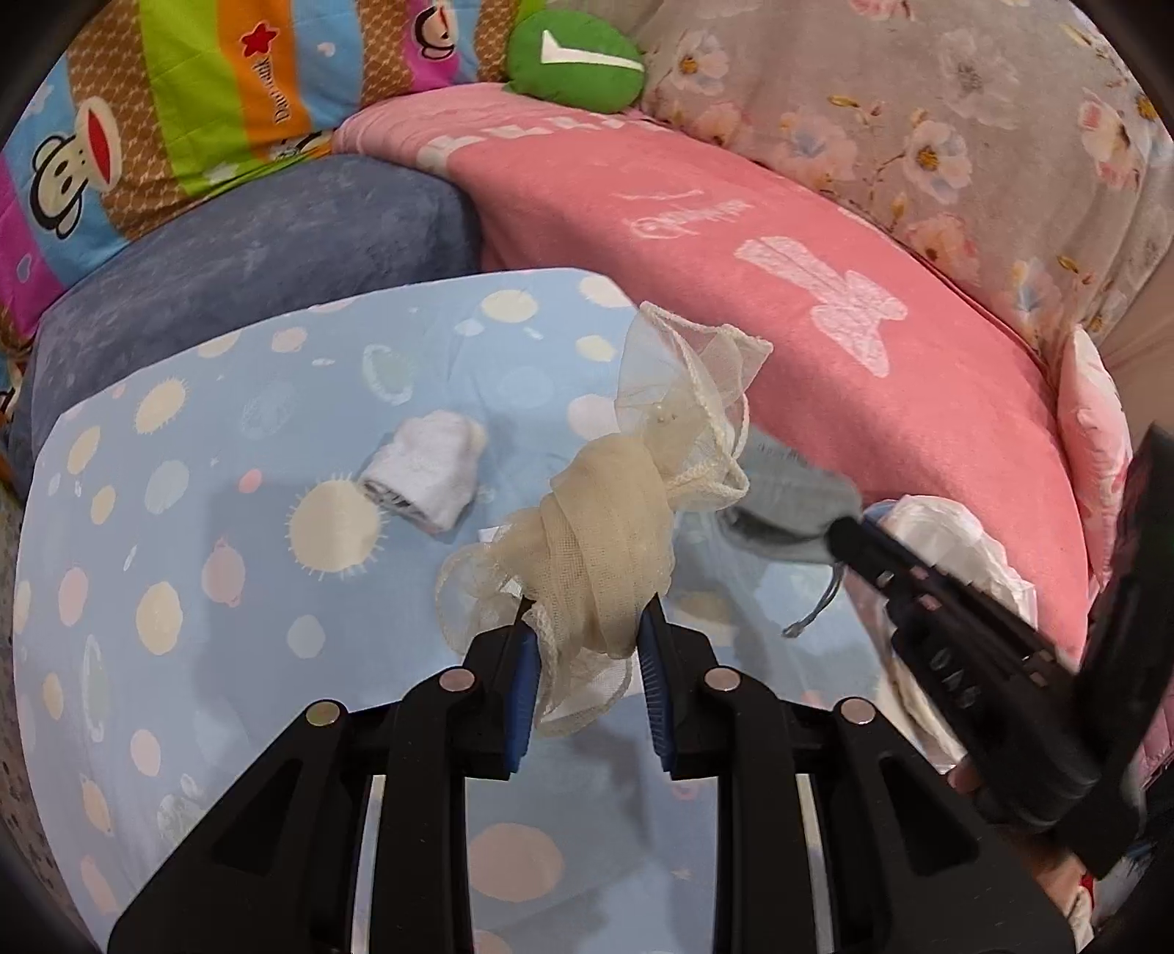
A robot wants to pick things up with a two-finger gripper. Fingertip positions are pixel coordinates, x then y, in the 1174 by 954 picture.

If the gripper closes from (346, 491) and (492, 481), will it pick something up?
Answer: Yes

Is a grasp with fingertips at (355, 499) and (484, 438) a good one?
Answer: Yes

